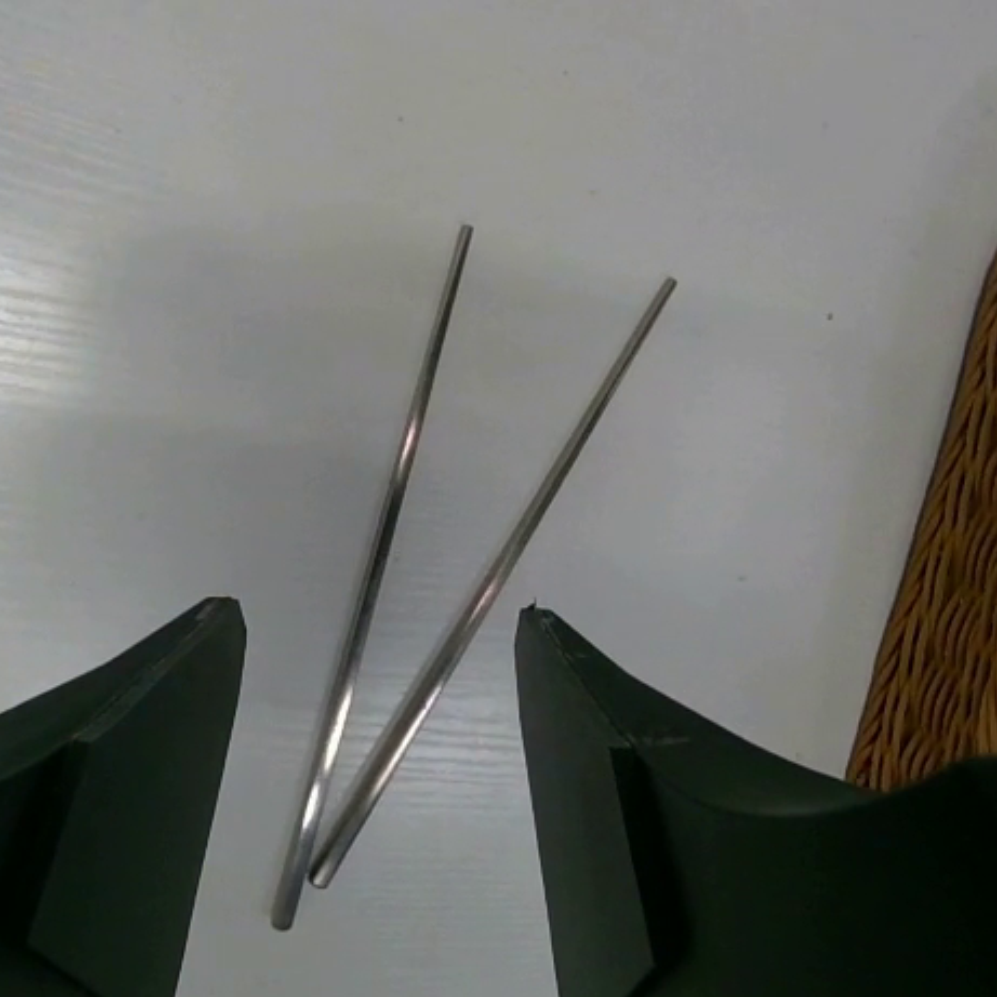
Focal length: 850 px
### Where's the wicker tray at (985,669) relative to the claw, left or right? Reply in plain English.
Looks like right.

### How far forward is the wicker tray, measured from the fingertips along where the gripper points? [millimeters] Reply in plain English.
Approximately 67 millimeters.

